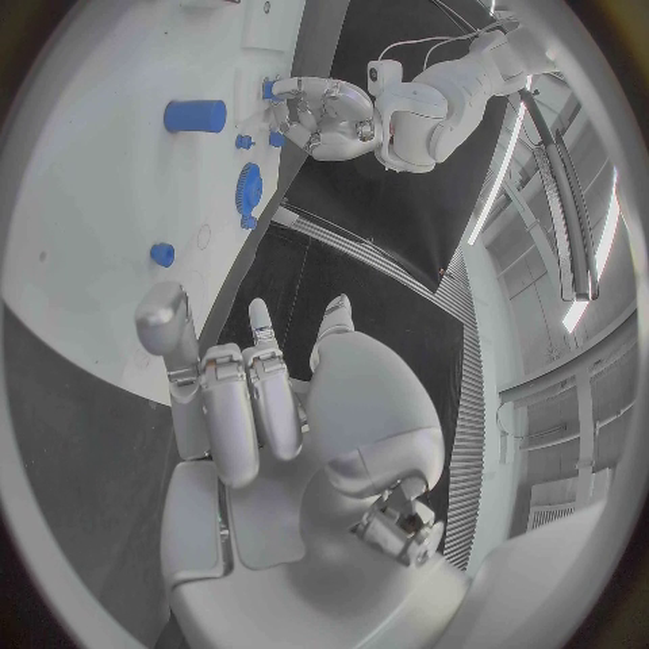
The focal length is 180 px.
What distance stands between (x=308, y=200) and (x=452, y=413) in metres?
1.314

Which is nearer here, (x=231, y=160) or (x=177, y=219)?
(x=177, y=219)

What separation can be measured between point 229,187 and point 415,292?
1109 mm

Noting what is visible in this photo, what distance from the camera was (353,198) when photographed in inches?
37.10

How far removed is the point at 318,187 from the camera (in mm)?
936

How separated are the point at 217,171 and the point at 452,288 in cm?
158.6

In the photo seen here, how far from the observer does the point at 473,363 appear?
3.364 ft

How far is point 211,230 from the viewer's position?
0.184 meters

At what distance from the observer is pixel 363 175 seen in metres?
0.861

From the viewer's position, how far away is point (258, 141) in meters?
0.210

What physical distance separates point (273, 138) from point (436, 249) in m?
1.148

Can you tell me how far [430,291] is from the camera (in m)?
1.156

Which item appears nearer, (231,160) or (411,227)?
(231,160)

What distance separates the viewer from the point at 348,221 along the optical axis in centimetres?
101.7

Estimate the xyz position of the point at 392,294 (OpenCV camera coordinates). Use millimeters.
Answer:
(426, -137, 981)

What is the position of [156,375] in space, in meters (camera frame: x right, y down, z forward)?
(-0.157, 0.040, 0.134)

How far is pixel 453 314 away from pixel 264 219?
1347 millimetres

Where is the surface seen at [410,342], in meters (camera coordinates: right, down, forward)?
(0.501, 0.081, 0.913)

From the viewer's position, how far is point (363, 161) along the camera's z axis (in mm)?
819

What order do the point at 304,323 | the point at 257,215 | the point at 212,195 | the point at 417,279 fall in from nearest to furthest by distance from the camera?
the point at 212,195 → the point at 257,215 → the point at 304,323 → the point at 417,279

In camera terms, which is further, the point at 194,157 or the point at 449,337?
the point at 449,337

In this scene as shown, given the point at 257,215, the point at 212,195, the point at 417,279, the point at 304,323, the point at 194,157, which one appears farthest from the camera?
the point at 417,279

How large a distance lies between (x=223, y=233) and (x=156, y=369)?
15.8 centimetres
